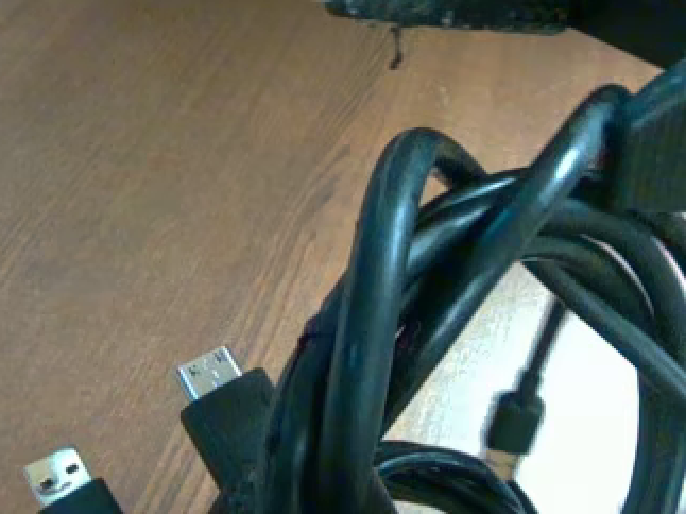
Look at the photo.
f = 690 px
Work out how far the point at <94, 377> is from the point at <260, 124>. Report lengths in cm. 25.1 centimeters.
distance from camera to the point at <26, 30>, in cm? 59.2 centimeters.
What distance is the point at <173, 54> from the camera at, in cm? 60.1 centimeters.
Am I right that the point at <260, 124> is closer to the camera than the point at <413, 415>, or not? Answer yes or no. No.
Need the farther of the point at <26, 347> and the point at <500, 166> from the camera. The point at <500, 166>.
